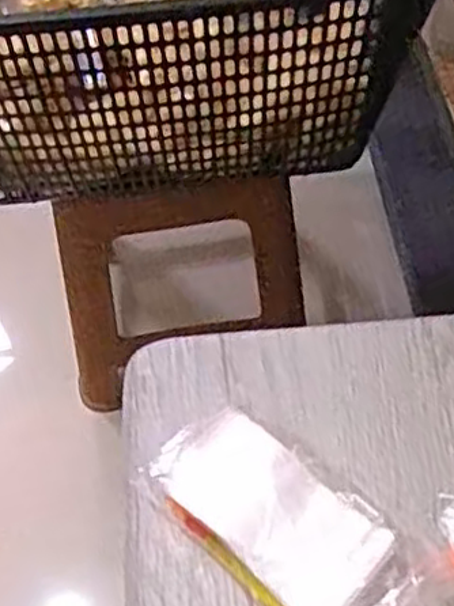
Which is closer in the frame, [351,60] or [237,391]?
[237,391]

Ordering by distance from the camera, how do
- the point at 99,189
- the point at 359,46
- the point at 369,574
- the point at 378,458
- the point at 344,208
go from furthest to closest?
the point at 344,208 → the point at 99,189 → the point at 359,46 → the point at 378,458 → the point at 369,574

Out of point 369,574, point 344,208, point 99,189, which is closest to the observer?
point 369,574

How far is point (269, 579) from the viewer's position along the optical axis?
46.2cm

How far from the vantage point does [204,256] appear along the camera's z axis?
1615 millimetres

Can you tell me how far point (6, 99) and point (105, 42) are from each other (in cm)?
12.6

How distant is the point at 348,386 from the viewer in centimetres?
53.4

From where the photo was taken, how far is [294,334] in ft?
1.83

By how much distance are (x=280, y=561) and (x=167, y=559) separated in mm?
62

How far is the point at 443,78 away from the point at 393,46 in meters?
0.32

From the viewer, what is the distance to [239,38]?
0.73 m

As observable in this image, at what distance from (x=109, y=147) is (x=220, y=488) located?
0.48 m

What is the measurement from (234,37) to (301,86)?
11.0 centimetres

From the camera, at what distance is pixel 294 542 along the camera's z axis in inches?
18.44

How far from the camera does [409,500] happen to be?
19.29 inches

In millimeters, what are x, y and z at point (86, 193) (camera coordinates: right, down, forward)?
(-161, -125, 975)

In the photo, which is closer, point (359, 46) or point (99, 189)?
point (359, 46)

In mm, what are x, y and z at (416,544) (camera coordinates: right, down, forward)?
(100, 127, 475)

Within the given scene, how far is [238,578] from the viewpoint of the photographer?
469mm

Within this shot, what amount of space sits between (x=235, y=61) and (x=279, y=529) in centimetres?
44.4

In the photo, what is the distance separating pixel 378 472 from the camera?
0.50m

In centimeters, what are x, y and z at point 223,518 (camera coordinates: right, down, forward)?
(-0.2, 11.6, 47.9)
